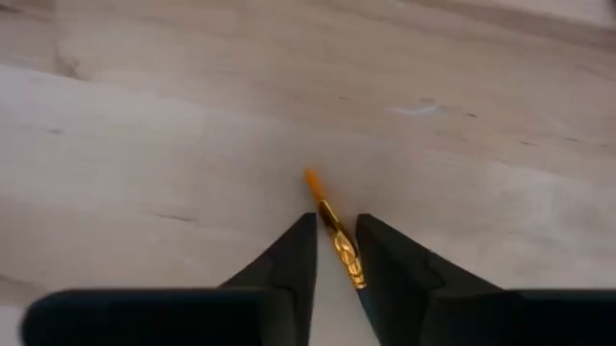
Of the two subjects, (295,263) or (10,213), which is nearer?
(295,263)

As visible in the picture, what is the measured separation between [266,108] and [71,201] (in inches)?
2.92

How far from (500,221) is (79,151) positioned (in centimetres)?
14.0

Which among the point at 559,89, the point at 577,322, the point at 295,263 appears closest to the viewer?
the point at 577,322

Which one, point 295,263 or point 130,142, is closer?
point 295,263

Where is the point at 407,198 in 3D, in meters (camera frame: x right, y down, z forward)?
(0.032, 0.007, 0.101)

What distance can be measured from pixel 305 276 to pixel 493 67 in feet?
0.261

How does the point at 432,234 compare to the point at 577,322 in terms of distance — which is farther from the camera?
the point at 432,234

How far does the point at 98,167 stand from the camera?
0.332 feet

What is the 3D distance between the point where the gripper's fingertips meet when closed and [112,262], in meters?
0.082

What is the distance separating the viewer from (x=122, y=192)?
10.3cm

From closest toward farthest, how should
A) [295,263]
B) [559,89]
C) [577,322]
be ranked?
[577,322]
[295,263]
[559,89]

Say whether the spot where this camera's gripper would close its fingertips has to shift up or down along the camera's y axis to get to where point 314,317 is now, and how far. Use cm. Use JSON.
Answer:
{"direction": "down", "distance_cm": 3.3}

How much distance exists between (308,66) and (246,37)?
0.020 meters

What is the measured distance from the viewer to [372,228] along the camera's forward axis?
0.091m

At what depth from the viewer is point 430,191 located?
101mm

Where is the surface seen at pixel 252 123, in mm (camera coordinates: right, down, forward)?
(-18, -16, 96)

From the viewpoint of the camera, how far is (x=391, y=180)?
0.100 metres

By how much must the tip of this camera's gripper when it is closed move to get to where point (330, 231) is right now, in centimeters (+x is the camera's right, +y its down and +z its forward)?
(-0.3, -0.1, -0.5)

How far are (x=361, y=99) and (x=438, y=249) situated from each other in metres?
0.057

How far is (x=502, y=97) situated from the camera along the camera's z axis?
9.2 centimetres

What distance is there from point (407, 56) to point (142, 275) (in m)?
0.115

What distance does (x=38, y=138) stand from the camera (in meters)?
0.099

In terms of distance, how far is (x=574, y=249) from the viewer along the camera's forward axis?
0.104m

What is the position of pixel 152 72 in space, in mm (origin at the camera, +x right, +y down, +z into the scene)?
(-48, -31, 93)

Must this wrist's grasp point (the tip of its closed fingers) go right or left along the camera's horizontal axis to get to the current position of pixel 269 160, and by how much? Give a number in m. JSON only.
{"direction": "left", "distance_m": 0.023}

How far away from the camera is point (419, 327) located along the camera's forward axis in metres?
0.060
